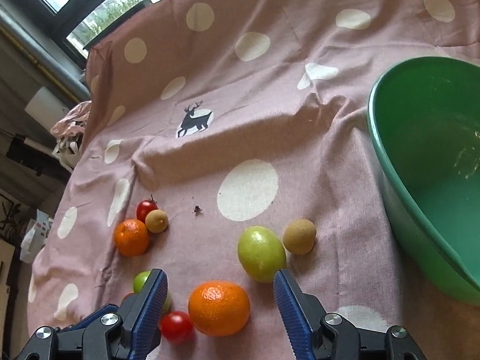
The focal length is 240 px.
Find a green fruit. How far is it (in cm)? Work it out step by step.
Pixel: (261, 254)
Edge pixels: (245, 271), (276, 236)
Apparent size = sqrt((276 - 245)^2 + (271 - 236)^2) = 47 px
Real size ≈ 3.4 cm
Depth = focal length * real size / apparent size = 240 * 3.4 / 47 = 17.4 cm
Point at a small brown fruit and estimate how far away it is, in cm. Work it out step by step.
Pixel: (156, 221)
Edge pixels: (156, 209), (156, 233)
Apparent size = 233 - 209 = 24 px
Real size ≈ 2.6 cm
Depth = focal length * real size / apparent size = 240 * 2.6 / 24 = 26.0 cm
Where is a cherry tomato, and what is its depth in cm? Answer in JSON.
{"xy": [176, 324], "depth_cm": 17.6}
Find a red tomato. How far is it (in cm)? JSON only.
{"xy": [146, 206], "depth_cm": 27.4}
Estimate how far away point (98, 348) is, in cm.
5.7
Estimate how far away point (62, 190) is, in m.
1.552
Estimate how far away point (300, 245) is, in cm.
16.7
